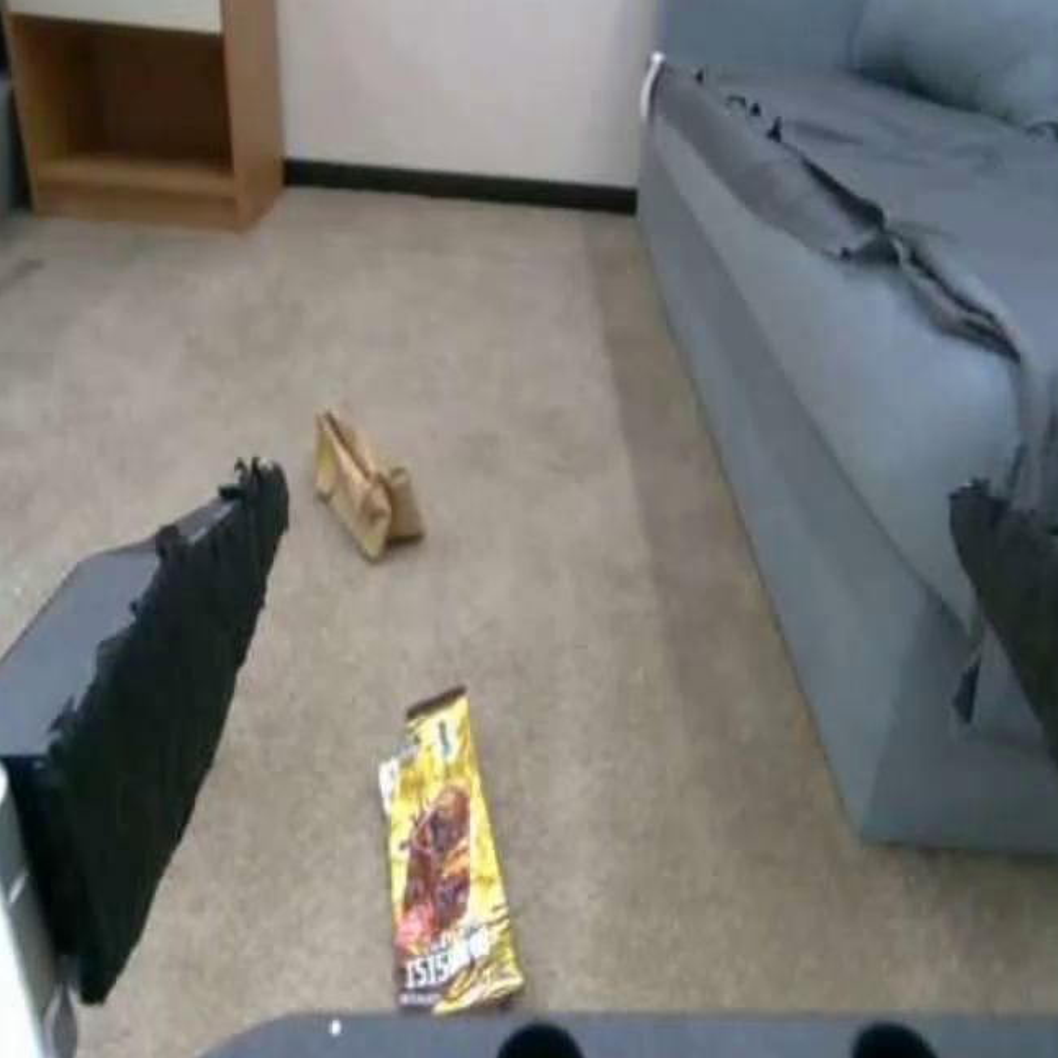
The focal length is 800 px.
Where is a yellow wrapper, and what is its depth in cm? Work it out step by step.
Pixel: (459, 965)
Endpoints: (389, 864), (494, 843)
Span in pixels = sqrt((494 - 389)^2 + (864 - 843)^2) = 107 px
Real span ≈ 7.3 cm
Depth = focal length * real span / span in pixels = 800 * 7.3 / 107 = 54.6 cm
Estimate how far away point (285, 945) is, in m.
0.511
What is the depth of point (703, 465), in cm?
102.4
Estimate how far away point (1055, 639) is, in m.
0.098
